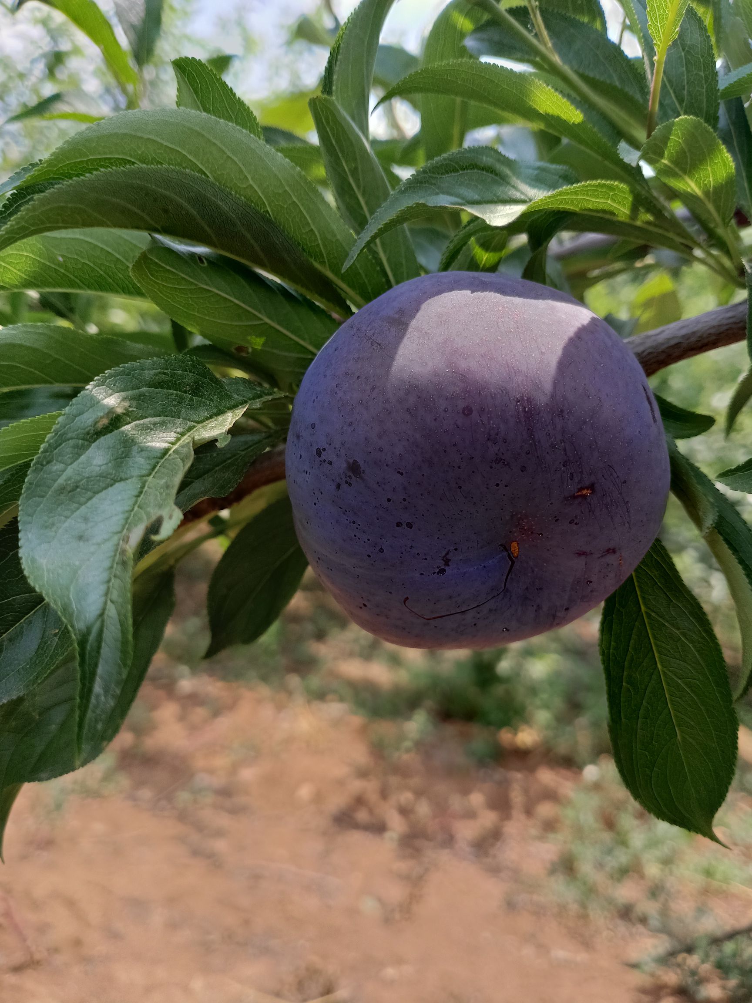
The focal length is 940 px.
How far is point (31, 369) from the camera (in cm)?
19.5
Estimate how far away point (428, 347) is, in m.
0.157
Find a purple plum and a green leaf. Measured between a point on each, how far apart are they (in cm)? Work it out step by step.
Purple plum: pixel (473, 461), depth: about 15.4 cm
Green leaf: pixel (122, 499), depth: about 14.1 cm
Difference in the image plane: about 5.4 cm
Depth difference = 15.4 - 14.1 = 1.3 cm
Distance = sqrt(difference in the image plane^2 + depth difference^2) = sqrt(5.4^2 + 1.3^2) = 5.6 cm
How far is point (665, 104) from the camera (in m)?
0.204
